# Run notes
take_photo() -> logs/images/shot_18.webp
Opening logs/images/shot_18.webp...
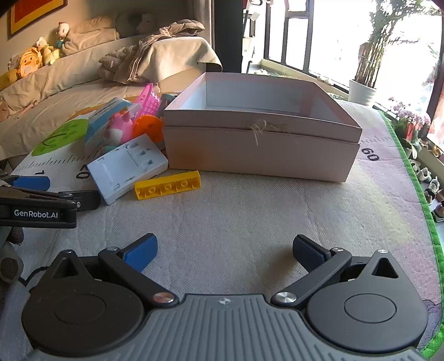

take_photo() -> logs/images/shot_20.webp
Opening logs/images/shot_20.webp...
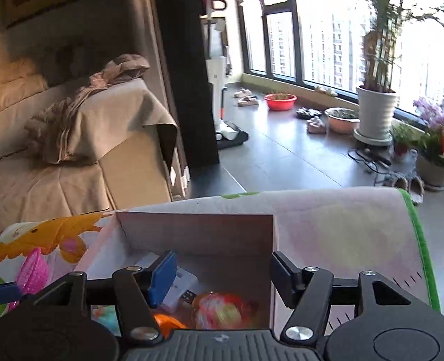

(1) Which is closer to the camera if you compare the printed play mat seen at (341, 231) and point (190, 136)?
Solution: I'd say the printed play mat seen at (341, 231).
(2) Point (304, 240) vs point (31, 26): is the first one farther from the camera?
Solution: No
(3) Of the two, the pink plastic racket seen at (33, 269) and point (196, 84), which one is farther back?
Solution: That would be point (196, 84).
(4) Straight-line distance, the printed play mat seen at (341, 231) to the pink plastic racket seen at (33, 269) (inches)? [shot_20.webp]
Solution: Close to 16 in.
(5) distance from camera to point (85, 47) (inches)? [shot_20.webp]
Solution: The depth is 48 in.
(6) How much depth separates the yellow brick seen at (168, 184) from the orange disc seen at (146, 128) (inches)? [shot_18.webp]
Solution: My estimate is 1 in.
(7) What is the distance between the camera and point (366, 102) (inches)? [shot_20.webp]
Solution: Depth: 61 in.
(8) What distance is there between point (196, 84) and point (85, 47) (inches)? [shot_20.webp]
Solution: It comes to 28 in.
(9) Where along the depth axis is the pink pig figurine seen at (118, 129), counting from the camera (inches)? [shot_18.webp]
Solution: That's 8 in.
